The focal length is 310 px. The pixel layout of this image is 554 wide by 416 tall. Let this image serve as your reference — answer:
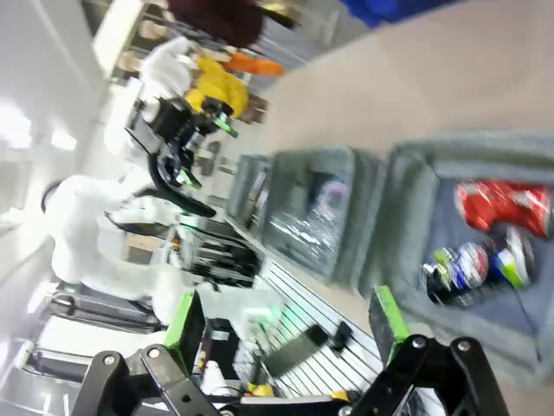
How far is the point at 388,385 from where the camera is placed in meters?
0.081

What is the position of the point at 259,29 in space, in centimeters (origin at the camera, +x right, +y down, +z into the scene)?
(-12.8, -126.8, 188.3)

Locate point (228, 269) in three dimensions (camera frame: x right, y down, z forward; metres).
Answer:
(-0.426, 0.469, 2.628)

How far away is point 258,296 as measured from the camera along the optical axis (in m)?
1.038

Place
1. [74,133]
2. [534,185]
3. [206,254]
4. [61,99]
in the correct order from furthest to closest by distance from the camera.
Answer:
[74,133]
[61,99]
[206,254]
[534,185]

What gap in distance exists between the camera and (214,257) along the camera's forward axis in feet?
8.501

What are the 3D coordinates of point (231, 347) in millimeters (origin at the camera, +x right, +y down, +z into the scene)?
(-349, 998, 2198)

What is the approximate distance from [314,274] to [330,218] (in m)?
0.153

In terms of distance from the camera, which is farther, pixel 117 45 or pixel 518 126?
pixel 117 45

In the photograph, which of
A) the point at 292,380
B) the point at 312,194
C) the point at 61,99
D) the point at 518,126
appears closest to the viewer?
the point at 518,126

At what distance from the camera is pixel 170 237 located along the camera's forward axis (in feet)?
9.235

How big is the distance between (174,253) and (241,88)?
61.47 inches

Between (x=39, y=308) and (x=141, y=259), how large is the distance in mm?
2099

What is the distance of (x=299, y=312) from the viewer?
90.7cm

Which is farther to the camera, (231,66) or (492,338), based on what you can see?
(231,66)

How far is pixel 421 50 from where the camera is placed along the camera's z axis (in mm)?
485

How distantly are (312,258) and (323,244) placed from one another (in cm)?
3.6

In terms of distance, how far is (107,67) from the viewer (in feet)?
15.163

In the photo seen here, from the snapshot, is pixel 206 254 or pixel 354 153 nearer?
pixel 354 153

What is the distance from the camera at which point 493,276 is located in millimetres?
284

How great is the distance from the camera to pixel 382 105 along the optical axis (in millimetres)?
565

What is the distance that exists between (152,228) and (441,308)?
2.481 metres

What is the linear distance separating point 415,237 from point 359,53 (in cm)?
48.9
